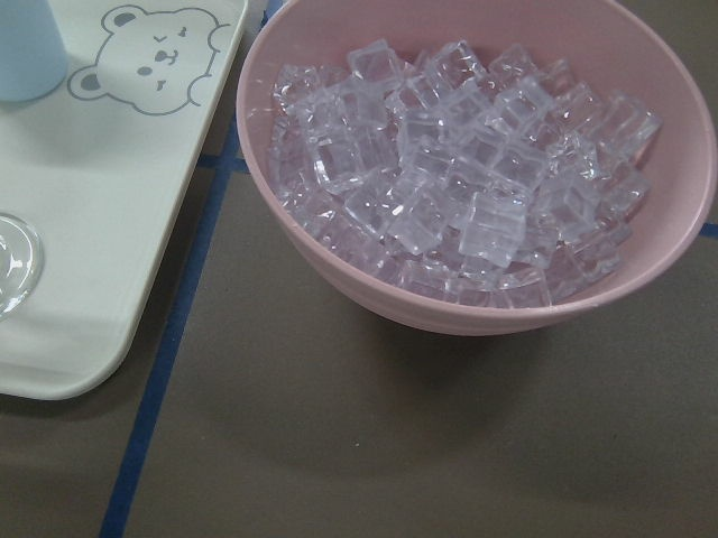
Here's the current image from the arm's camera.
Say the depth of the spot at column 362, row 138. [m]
It's 0.254 m away.
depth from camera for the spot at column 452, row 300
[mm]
Maybe 226 mm.
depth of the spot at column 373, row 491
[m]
It's 0.240 m away.
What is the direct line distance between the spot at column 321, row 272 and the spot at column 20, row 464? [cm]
About 16.7 cm.
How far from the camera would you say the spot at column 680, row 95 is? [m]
The camera is 0.241 m from the spot at column 680, row 95.
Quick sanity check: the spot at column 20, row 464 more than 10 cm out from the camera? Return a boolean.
True
